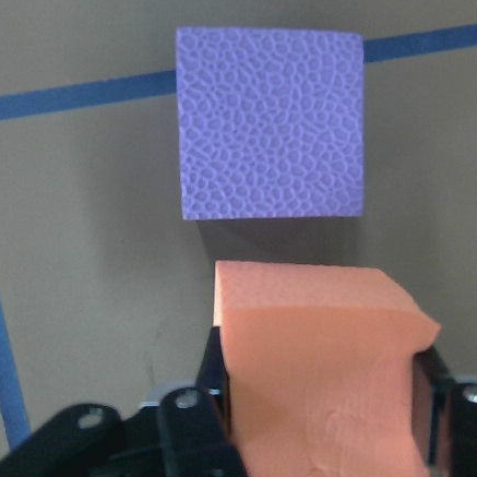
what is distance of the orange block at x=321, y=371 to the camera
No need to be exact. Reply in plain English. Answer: About 13 cm.
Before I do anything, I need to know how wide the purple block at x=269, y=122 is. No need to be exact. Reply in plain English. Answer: roughly 6 cm
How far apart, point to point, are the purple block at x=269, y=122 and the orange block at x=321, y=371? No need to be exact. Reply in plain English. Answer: Best guess: 8 cm.
